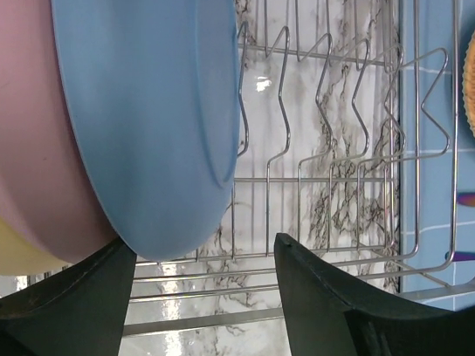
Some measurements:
Question: can u tell if the pink plate at (1, 107) is left or right of gripper
Reply in plain English.
Answer: Looks like left.

Question: how far from the blue plate at (148, 55) are the gripper tips right now
Report lengths in m. Reply in plain English.
Answer: I'd put it at 0.079 meters.

Question: Could you estimate how far the pink plate at (1, 107) is from the camera (m)? Reply in plain English.
Answer: I'd estimate 0.094 meters.

